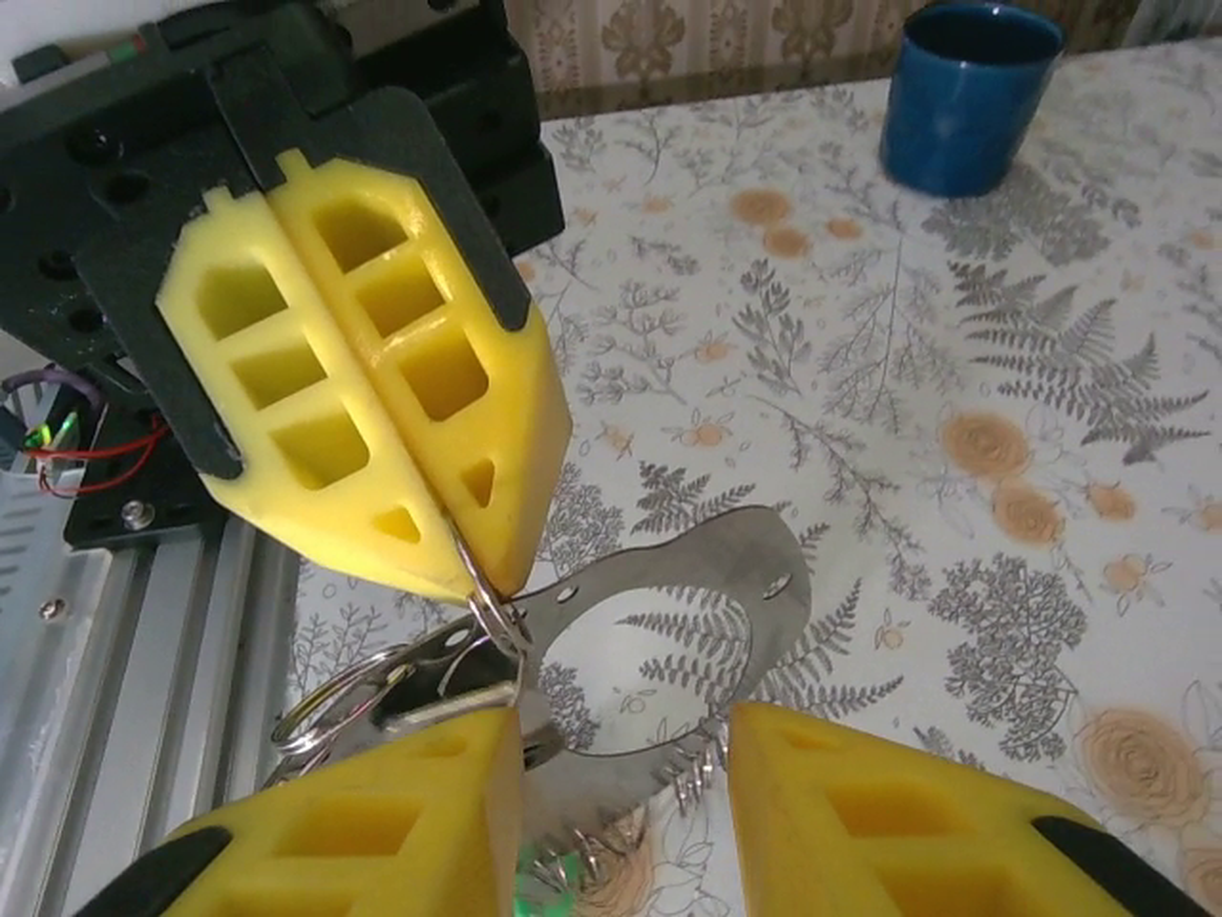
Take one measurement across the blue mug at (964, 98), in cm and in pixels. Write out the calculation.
Actual size: about 8.2 cm
Edge pixels: (892, 80), (1031, 115)
Apparent size = sqrt((1031 - 892)^2 + (115 - 80)^2) = 143 px
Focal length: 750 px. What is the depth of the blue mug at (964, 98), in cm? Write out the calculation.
Depth = focal length * actual size / apparent size = 750 * 8.2 / 143 = 43.0 cm
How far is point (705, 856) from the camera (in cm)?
25.0
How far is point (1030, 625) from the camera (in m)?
0.295
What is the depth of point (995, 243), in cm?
44.4
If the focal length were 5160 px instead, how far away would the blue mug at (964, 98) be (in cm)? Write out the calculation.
Depth = focal length * actual size / apparent size = 5160 * 8.2 / 143 = 295.9 cm
